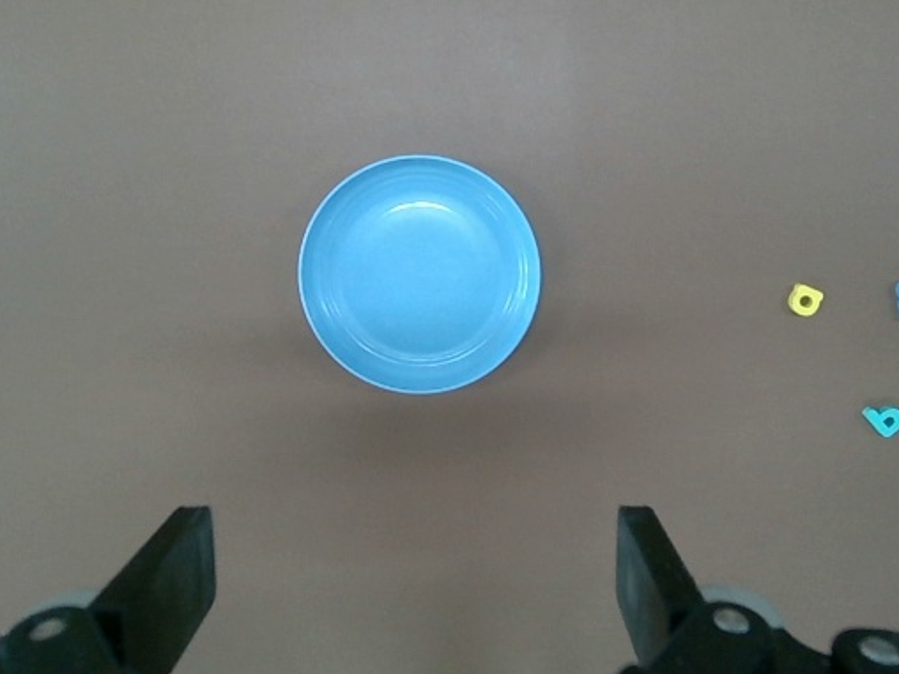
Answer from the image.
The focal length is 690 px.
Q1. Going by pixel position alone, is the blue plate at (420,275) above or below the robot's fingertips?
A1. Above.

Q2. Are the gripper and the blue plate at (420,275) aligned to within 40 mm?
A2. yep

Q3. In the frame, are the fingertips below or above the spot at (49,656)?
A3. Above.

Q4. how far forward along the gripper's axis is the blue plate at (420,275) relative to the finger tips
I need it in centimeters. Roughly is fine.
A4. Approximately 42 cm.

